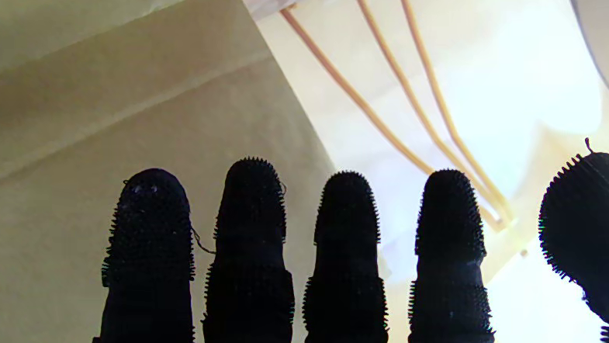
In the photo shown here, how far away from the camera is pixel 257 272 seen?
0.096 metres

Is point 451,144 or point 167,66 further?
point 451,144

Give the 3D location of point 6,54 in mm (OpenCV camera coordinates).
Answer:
(-152, -59, 235)

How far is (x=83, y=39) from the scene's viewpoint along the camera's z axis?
246 millimetres

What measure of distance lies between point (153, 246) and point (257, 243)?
22 millimetres

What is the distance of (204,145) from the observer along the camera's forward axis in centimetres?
24.9

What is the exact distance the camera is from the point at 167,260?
3.63 inches

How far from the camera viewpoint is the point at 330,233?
0.370 ft

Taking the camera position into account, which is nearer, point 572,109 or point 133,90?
point 133,90

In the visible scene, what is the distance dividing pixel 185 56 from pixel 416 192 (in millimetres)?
360

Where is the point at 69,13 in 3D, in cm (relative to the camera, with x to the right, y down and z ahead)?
(-12.6, -8.5, 24.7)

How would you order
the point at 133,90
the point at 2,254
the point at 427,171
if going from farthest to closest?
the point at 427,171 > the point at 133,90 > the point at 2,254

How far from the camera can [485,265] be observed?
506mm

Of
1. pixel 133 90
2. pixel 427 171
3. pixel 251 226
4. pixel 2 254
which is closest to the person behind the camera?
pixel 251 226

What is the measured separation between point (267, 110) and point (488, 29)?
458 millimetres

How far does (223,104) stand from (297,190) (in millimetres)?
66

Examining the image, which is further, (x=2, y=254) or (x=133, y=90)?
(x=133, y=90)

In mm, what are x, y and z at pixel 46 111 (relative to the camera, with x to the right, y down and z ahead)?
(-132, -30, 234)

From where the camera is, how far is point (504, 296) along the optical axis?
19.68 inches

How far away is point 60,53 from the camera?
0.242 metres

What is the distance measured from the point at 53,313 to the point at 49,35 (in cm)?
14.5

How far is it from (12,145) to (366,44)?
43.2cm

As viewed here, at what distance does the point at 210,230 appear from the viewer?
0.778 ft
